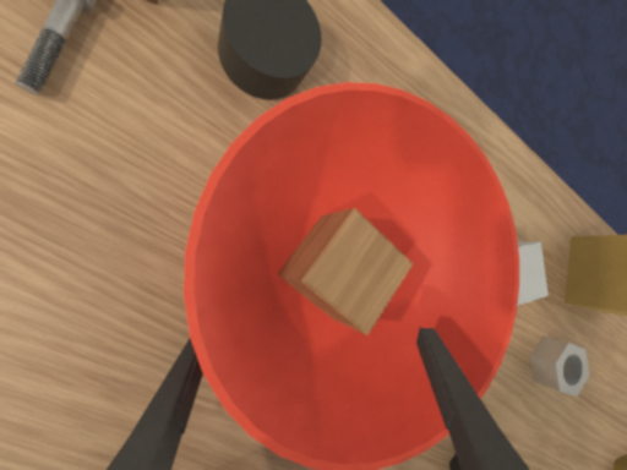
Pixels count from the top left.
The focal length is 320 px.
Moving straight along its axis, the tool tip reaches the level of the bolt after 0.050 metres.
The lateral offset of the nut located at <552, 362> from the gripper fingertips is 0.157 metres to the right.
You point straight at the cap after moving 0.019 metres to the left and 0.104 metres up.
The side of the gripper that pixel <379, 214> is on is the right.
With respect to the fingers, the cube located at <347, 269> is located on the right.
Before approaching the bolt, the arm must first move 0.099 metres to the left and 0.105 metres up.
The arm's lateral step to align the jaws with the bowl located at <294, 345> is 0.009 metres to the left.
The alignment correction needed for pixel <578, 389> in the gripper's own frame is 0.179 metres to the right and 0.095 metres down.
